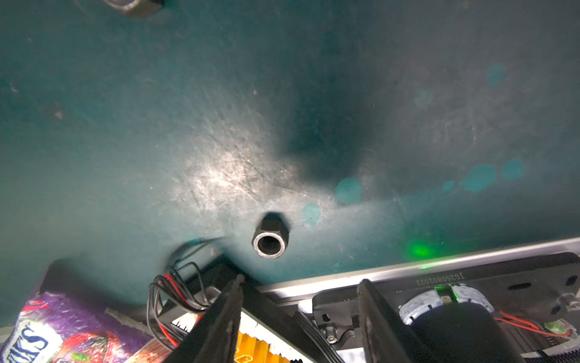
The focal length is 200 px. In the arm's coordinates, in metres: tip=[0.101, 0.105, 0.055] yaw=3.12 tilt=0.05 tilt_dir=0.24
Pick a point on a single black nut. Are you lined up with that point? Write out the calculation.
Single black nut: at (270, 239)
Spot straight below the gripper: (300, 221)
Error right in the picture: about -0.020 m
Error up in the picture: about -0.008 m
Picture right, in the arm's axes = (cos(yaw), sin(yaw)) = (cos(3.12), sin(3.12)) = (-1.000, 0.022)
Picture up, in the arm's axes = (-sin(yaw), cos(yaw)) = (-0.022, -1.000)
Move = error right * picture right + error up * picture up = -0.020 * (-1.000, 0.022) + (-0.008) * (-0.022, -1.000) = (0.020, 0.008) m
New position = tip + move = (0.101, 0.105) + (0.020, 0.008) = (0.121, 0.113) m
Length of the move = sqrt(0.020^2 + 0.008^2) = 0.022 m
Lined up (within 0.02 m)? 0.022 >= 0.02, so no
